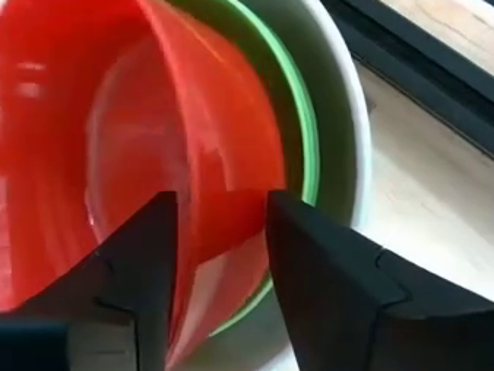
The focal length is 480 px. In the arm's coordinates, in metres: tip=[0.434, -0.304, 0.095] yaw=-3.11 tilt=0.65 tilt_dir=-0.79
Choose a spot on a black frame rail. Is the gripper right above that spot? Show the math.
Black frame rail: at (466, 94)
Going straight down, the gripper lands at: (232, 219)
Gap right in the image: about 0.052 m
Gap up in the image: about 0.038 m
Image right, in the arm's axes = (cos(yaw), sin(yaw)) = (cos(-3.11), sin(-3.11)) = (-1.000, -0.032)
Image up, in the arm's axes = (-sin(yaw), cos(yaw)) = (0.032, -1.000)
Move = gap right * image right + gap up * image up = 0.052 * (-1.000, -0.032) + 0.038 * (0.032, -1.000) = (-0.051, -0.040) m
Target = tip + move = (0.434, -0.304) + (-0.051, -0.040) = (0.383, -0.344) m
Distance to move = sqrt((-0.051)^2 + (-0.040)^2) = 0.065 m
Lined up (within 0.02 m)? 0.065 >= 0.02, so no
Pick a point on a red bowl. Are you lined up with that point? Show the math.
Red bowl: at (101, 124)
Going straight down, the gripper lands at: (232, 219)
Gap right in the image: about -0.065 m
Gap up in the image: about 0.029 m
Image right, in the arm's axes = (cos(yaw), sin(yaw)) = (cos(-3.11), sin(-3.11)) = (-1.000, -0.032)
Image up, in the arm's axes = (-sin(yaw), cos(yaw)) = (0.032, -1.000)
Move = gap right * image right + gap up * image up = -0.065 * (-1.000, -0.032) + 0.029 * (0.032, -1.000) = (0.066, -0.027) m
Target = tip + move = (0.434, -0.304) + (0.066, -0.027) = (0.500, -0.331) m
Distance to move = sqrt(0.066^2 + (-0.027)^2) = 0.071 m
Lined up (within 0.02 m)? 0.071 >= 0.02, so no
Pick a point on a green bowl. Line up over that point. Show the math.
Green bowl: at (300, 117)
Going straight down, the gripper lands at: (232, 219)
Gap right in the image: about 0.010 m
Gap up in the image: about 0.026 m
Image right, in the arm's axes = (cos(yaw), sin(yaw)) = (cos(-3.11), sin(-3.11)) = (-1.000, -0.032)
Image up, in the arm's axes = (-sin(yaw), cos(yaw)) = (0.032, -1.000)
Move = gap right * image right + gap up * image up = 0.010 * (-1.000, -0.032) + 0.026 * (0.032, -1.000) = (-0.009, -0.026) m
Target = tip + move = (0.434, -0.304) + (-0.009, -0.026) = (0.425, -0.330) m
Distance to move = sqrt((-0.009)^2 + (-0.026)^2) = 0.028 m
Lined up already (within 0.02 m)? 0.028 >= 0.02, so no
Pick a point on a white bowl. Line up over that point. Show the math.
White bowl: at (341, 95)
Going straight down, the gripper lands at: (232, 219)
Gap right in the image: about 0.022 m
Gap up in the image: about 0.030 m
Image right, in the arm's axes = (cos(yaw), sin(yaw)) = (cos(-3.11), sin(-3.11)) = (-1.000, -0.032)
Image up, in the arm's axes = (-sin(yaw), cos(yaw)) = (0.032, -1.000)
Move = gap right * image right + gap up * image up = 0.022 * (-1.000, -0.032) + 0.030 * (0.032, -1.000) = (-0.021, -0.031) m
Target = tip + move = (0.434, -0.304) + (-0.021, -0.031) = (0.413, -0.335) m
Distance to move = sqrt((-0.021)^2 + (-0.031)^2) = 0.037 m
Lined up already (within 0.02 m)? 0.037 >= 0.02, so no
